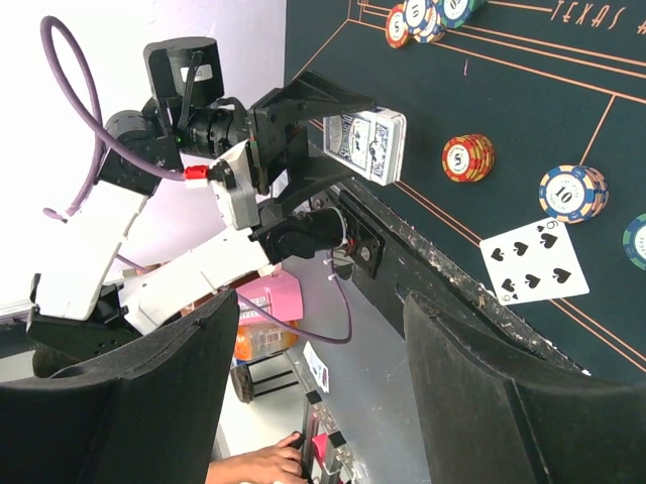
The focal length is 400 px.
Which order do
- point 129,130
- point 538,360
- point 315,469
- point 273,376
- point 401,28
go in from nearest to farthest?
point 538,360 < point 129,130 < point 401,28 < point 315,469 < point 273,376

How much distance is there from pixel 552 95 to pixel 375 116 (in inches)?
5.55

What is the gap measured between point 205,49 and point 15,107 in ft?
1.40

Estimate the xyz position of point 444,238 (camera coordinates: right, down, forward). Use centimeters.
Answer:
(13.0, -0.8, 42.5)

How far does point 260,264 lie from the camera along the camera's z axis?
0.54m

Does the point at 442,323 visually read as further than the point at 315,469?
No

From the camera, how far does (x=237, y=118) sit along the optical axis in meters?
0.39

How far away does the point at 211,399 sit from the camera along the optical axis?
11.4 centimetres

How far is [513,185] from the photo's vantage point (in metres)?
0.34

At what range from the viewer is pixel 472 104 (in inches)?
14.00

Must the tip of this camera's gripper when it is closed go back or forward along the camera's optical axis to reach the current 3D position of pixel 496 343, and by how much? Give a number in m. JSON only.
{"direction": "back", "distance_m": 0.056}

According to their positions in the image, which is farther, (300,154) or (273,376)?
(273,376)

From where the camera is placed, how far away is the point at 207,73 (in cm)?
37.9

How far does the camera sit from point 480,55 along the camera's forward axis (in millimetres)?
337

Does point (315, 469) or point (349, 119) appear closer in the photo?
point (349, 119)

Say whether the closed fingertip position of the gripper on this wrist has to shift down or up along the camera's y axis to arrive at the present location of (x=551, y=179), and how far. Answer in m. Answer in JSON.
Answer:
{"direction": "up", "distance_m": 0.068}

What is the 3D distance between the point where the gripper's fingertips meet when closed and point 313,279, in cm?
63.2

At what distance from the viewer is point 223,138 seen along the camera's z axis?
0.40 m

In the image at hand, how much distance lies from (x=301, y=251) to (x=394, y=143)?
0.24 m

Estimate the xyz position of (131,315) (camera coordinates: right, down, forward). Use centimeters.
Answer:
(-23.6, 8.5, 48.5)

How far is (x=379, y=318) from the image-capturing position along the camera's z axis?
0.58 meters

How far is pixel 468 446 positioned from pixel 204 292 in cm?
47.8

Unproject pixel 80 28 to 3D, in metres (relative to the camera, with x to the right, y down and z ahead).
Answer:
(-0.359, -0.321, 0.577)

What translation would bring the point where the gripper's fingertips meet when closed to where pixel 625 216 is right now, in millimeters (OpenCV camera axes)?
(204, -40, 114)

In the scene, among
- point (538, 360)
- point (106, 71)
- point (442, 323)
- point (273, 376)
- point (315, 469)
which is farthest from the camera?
point (273, 376)

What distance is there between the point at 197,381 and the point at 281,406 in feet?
8.31

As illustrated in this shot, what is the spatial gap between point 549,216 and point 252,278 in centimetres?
61.4
